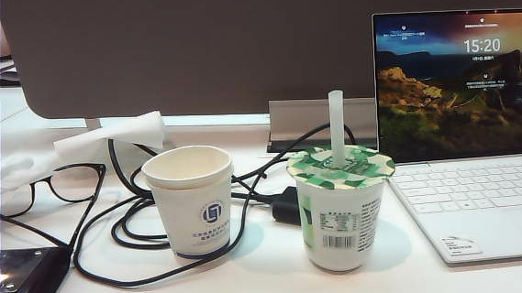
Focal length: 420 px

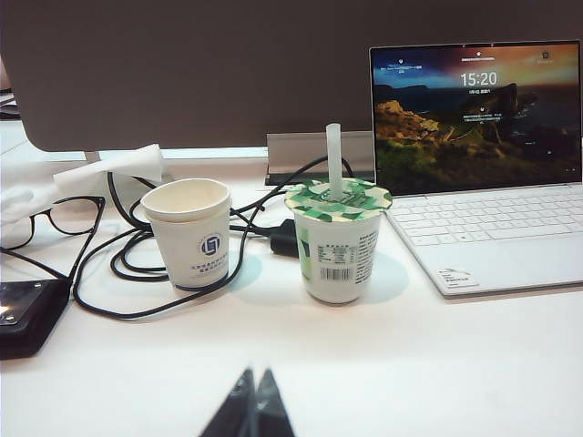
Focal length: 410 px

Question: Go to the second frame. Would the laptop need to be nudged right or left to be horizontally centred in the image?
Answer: Left

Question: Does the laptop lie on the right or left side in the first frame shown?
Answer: Right

